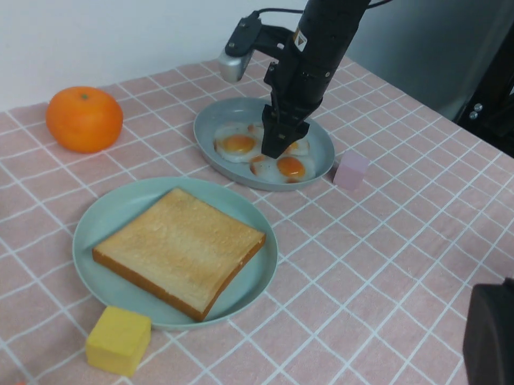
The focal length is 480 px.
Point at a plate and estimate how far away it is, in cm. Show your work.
Pixel: (125, 202)
Edges: (87, 210), (263, 291)
Size in the image = sqrt((263 - 87)^2 + (291 - 210)^2) = 194 px
Physical size: about 19.6 cm
Depth = focal length * physical size / size in the image = 480 * 19.6 / 194 = 48.5 cm
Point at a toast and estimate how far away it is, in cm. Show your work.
Pixel: (179, 252)
Edges: (133, 220), (232, 278)
Size in the image = sqrt((232 - 133)^2 + (278 - 220)^2) = 115 px
Physical size: about 11.5 cm
Depth = focal length * physical size / size in the image = 480 * 11.5 / 115 = 48.0 cm
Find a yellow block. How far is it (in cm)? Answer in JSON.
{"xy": [117, 341], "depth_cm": 37.5}
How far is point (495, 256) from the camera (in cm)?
64.8
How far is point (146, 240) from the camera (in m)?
0.46
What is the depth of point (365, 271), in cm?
57.0
